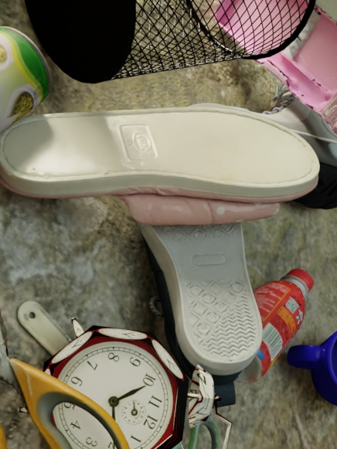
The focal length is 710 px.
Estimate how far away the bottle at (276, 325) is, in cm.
69.5
